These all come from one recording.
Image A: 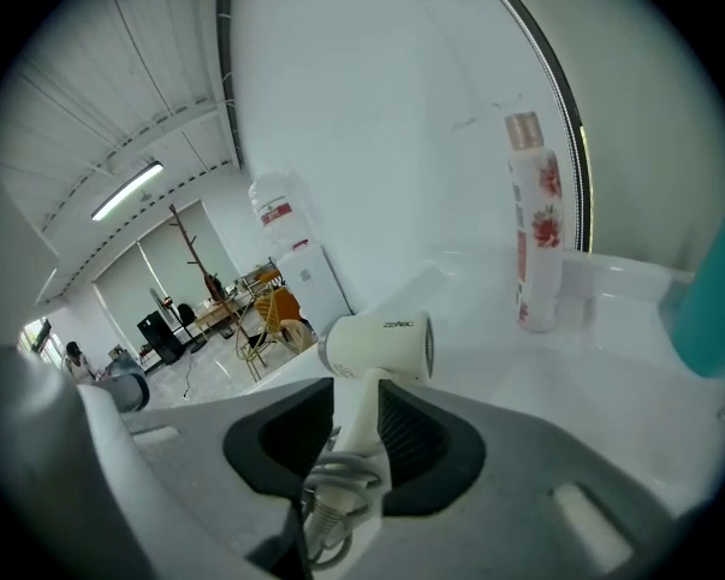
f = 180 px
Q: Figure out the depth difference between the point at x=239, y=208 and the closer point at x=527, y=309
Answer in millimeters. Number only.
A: 2775
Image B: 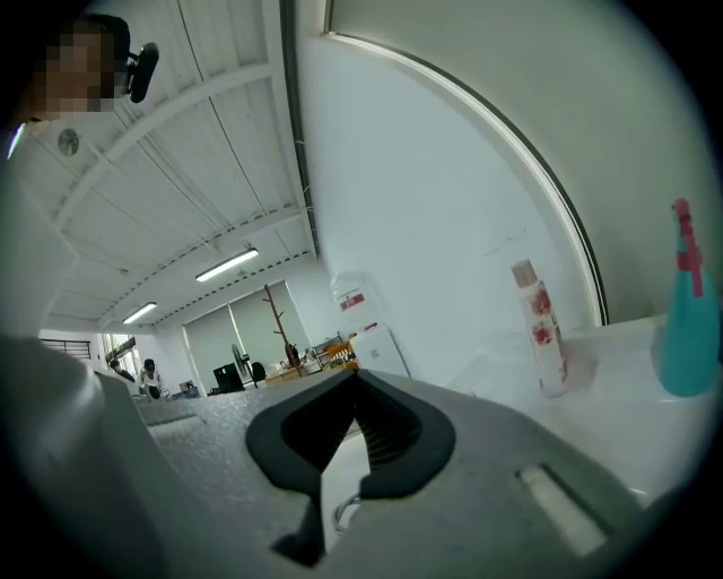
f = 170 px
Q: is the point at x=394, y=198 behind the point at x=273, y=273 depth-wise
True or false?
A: false
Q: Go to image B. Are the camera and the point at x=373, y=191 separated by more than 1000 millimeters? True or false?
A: false
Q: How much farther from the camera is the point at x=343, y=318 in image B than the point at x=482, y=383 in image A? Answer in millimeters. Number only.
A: 1113
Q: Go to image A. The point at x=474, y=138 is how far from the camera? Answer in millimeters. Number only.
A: 194
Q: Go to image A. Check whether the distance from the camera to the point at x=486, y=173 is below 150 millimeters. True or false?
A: false
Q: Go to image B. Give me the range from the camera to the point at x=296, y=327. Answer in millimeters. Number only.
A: 3920
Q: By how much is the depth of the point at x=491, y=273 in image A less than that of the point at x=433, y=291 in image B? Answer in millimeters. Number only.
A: 309
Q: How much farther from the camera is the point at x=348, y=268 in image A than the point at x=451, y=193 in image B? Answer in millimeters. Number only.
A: 570
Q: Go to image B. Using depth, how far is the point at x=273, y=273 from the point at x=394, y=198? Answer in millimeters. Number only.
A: 4113
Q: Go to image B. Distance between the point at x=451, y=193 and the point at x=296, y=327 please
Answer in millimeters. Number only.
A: 4138
